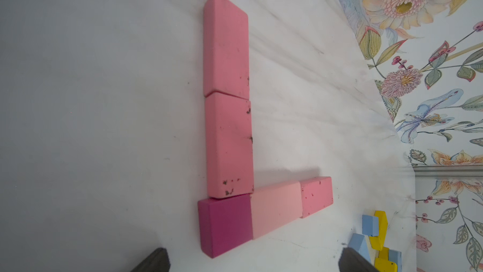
> Rebuilding this photo as paper cutout layers, should the pale pink block at (x=276, y=202) be placed behind the yellow block at (x=385, y=266)?
No
> Which side edge of the image is the pale pink block at (x=276, y=202) not nearer to than the yellow block at (x=385, y=266), left or right?
Right
> To make the pale pink block at (x=276, y=202)'s bounding box enclose the yellow block at (x=385, y=266) as well, do you extend it on the right or left side?
Right
> If a waterline drawn on the image rose steadily from its bottom edge, which of the pale pink block at (x=276, y=202) or the yellow block at (x=385, y=266) would it reach last?
The pale pink block
